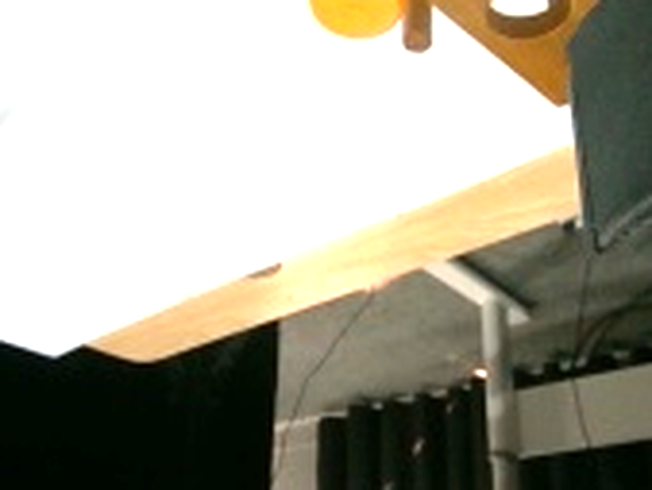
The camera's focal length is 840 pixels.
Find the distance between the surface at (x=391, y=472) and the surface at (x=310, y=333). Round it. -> 24 inches
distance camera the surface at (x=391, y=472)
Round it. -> 102 inches
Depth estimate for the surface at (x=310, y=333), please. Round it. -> 91 inches
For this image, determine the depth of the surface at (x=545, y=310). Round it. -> 84 inches
